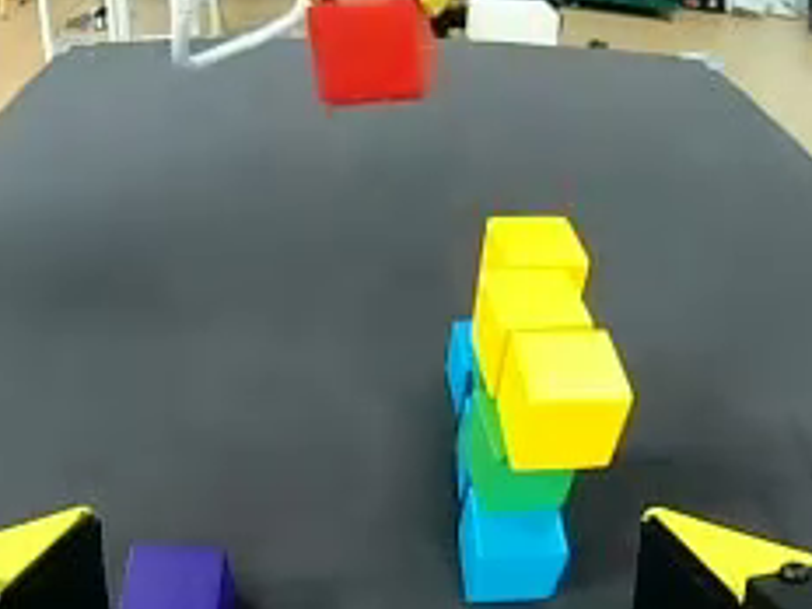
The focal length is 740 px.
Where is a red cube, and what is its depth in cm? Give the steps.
Position in the image: (369, 33)
Opposite edges: (309, 45), (432, 45)
Size in the image = 432 - 309 = 123 px
Real size ≈ 3.4 cm
Depth = focal length * real size / size in the image = 740 * 3.4 / 123 = 20.5 cm
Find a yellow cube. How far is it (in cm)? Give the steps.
Position in the image: (565, 393)
Opposite edges: (565, 330), (565, 467)
Size in the image = 467 - 330 = 137 px
Real size ≈ 3.9 cm
Depth = focal length * real size / size in the image = 740 * 3.9 / 137 = 21.1 cm
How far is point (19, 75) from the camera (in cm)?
269.1
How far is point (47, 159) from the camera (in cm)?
48.1
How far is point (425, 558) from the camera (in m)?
0.246
